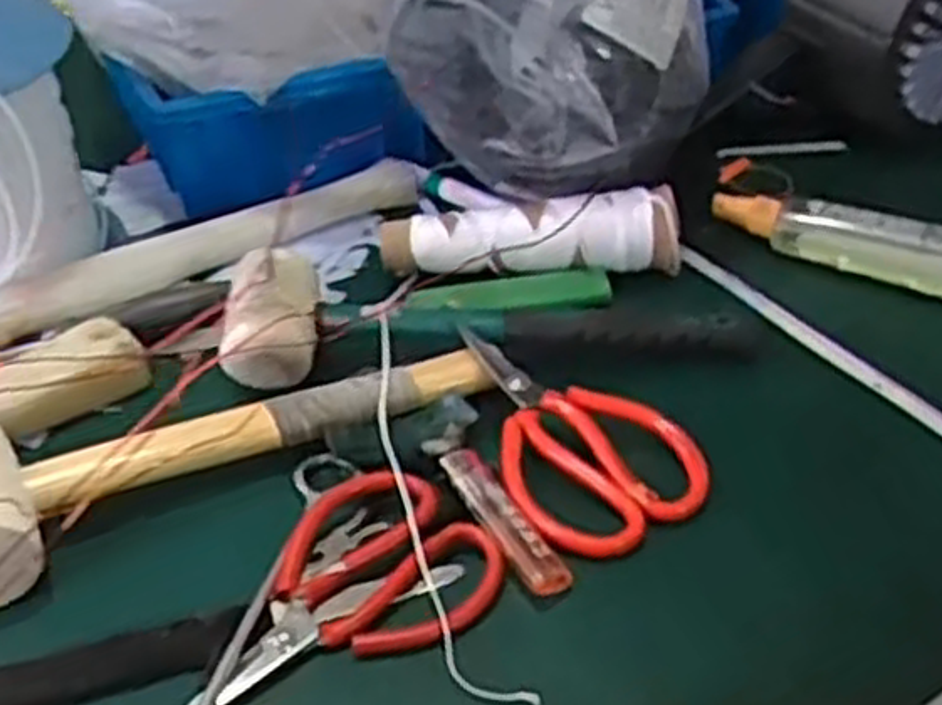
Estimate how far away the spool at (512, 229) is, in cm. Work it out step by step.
Endpoints: (379, 231), (679, 231)
Physical size: about 17.8 cm
Apparent size = 679 - 379 = 300 px
Focal length: about 1160 px
Distance = focal length * physical size / apparent size = 1160 * 17.8 / 300 = 68.8 cm
